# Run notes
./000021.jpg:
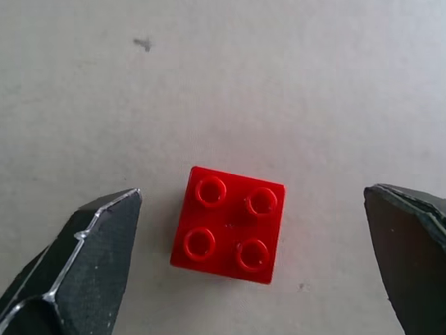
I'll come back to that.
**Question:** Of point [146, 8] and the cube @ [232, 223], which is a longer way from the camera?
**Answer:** point [146, 8]

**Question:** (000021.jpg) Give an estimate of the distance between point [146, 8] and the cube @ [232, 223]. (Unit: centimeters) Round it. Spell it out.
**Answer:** twelve centimetres

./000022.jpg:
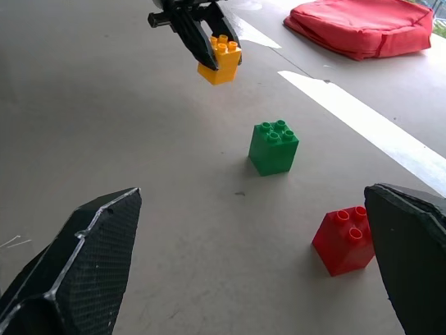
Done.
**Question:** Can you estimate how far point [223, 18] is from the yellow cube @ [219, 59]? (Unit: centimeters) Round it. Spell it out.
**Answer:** five centimetres

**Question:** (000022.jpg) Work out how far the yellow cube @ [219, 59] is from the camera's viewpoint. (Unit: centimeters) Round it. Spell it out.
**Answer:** thirty-one centimetres

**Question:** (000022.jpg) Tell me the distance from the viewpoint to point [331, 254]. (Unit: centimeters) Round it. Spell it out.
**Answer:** twenty-three centimetres

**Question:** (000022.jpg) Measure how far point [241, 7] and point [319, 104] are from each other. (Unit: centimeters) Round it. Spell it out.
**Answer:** thirty-five centimetres

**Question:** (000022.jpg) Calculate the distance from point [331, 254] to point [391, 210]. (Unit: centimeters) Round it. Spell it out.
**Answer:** sixteen centimetres

